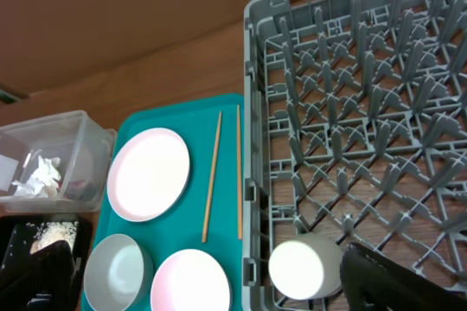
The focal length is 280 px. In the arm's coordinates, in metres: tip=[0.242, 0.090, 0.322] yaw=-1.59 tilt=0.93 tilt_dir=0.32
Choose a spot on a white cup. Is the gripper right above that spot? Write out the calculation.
White cup: pixel (305, 258)
Going straight down, the gripper lands at: (295, 274)
Error right in the picture ~ 0.013 m
Error up in the picture ~ 0.014 m
Picture right, in the arm's axes = (cos(yaw), sin(yaw)) = (cos(-1.59), sin(-1.59)) = (-0.019, -1.000)
Picture up, in the arm's axes = (-sin(yaw), cos(yaw)) = (1.000, -0.019)
Move = error right * picture right + error up * picture up = 0.013 * (-0.019, -1.000) + 0.014 * (1.000, -0.019) = (0.014, -0.013) m
Target = tip + move = (0.242, 0.090) + (0.014, -0.013) = (0.256, 0.077) m
Distance to move = sqrt(0.014**2 + (-0.013)**2) = 0.019 m
Lined up (within 0.02 m)? 0.019 < 0.02, so yes
